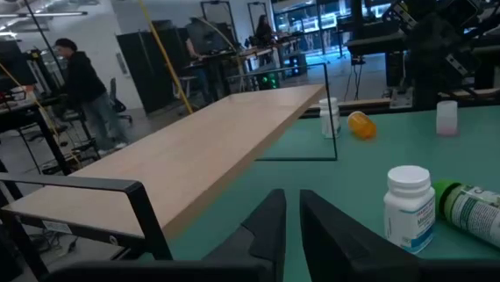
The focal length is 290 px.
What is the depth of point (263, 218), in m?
0.079
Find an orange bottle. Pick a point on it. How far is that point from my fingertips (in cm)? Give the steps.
Where the fingertips would meet: pixel (292, 203), depth ≈ 11.0 cm
Orange bottle: pixel (362, 126), depth ≈ 59.3 cm
Ahead = object depth − fingertip depth = 59.3 − 11.0 = 48.3 cm
Right of the fingertips ≈ 19.1 cm
Down from the fingertips ≈ -7.7 cm
Total distance = √(ahead² + right² + down²) = √(48.3² + 19.1² + (-7.7)²) = 52.5 cm
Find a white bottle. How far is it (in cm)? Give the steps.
Location: (409, 198)
Opposite edges: (385, 209), (434, 209)
Size in the image = 434 − 385 = 49 px
True size ≈ 4.8 cm
Depth = focal length × true size / size in the image = 290 × 4.8 / 49 = 28.4 cm
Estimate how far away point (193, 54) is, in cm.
401.1
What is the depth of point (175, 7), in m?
4.240
